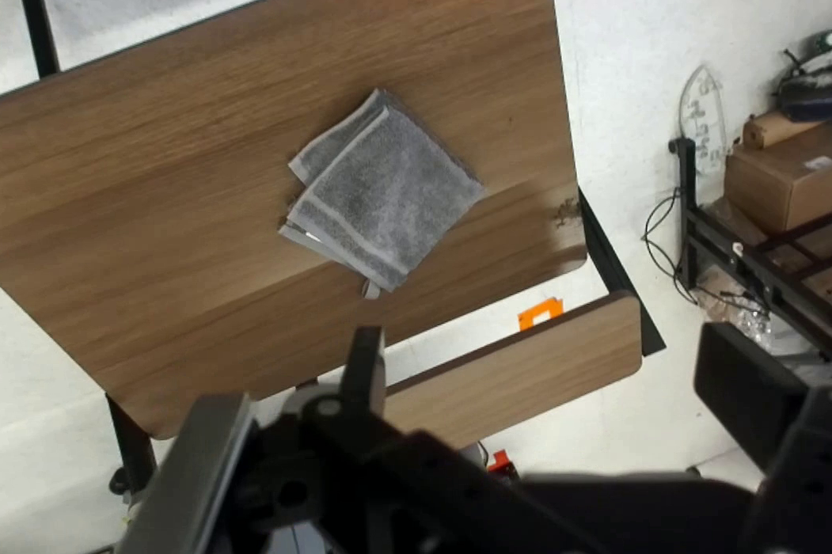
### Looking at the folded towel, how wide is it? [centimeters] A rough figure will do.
about 19 centimeters

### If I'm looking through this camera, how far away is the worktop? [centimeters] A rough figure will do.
about 58 centimeters

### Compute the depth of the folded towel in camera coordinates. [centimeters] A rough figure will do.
about 64 centimeters

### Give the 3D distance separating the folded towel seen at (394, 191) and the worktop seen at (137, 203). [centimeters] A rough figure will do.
about 26 centimeters

